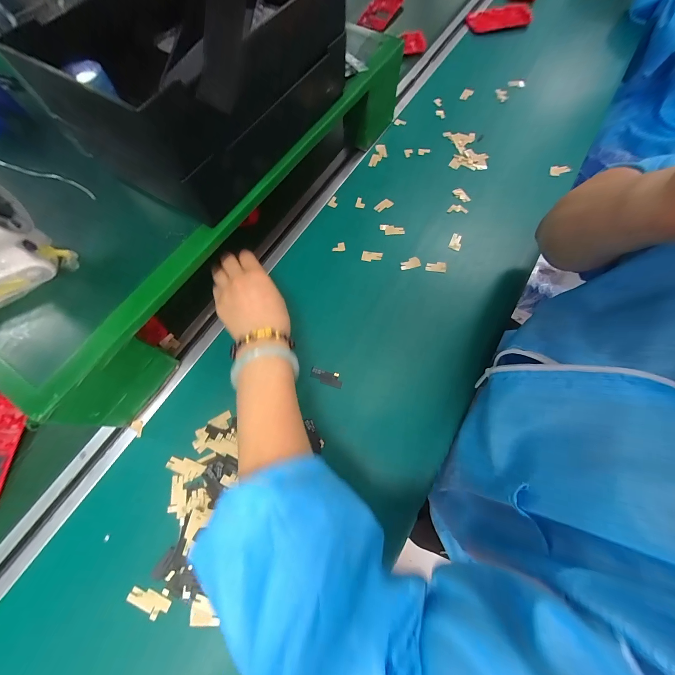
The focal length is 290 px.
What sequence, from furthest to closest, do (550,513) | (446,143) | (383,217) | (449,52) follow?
(449,52) → (446,143) → (383,217) → (550,513)

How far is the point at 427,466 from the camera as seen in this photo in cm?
30.5

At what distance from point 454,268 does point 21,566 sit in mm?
573

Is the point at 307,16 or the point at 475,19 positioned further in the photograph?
the point at 475,19

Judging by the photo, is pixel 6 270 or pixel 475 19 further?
pixel 475 19

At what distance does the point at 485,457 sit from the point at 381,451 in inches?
4.05

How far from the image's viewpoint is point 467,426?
0.980 feet

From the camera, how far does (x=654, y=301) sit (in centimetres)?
22.7

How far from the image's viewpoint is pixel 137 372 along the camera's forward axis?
0.976 feet

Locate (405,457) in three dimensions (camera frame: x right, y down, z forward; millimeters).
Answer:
(73, 130, 311)

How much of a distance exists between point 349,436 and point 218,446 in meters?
0.144

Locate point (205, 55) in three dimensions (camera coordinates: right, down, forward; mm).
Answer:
(-91, -195, 198)

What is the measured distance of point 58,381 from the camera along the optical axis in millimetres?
240

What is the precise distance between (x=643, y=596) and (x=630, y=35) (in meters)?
0.935

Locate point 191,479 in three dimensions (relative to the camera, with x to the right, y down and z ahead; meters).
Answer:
(-0.155, 0.151, 0.305)

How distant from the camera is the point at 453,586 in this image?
156mm

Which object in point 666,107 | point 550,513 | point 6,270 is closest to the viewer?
point 550,513

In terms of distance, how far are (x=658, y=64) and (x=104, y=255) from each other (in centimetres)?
103.7

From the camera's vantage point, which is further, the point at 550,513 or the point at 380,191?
the point at 380,191

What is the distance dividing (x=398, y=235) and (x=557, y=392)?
0.928 ft

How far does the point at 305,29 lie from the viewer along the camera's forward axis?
27.8 cm

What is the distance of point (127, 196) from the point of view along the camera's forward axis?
31.5 centimetres

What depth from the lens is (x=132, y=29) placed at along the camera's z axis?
1.003 ft
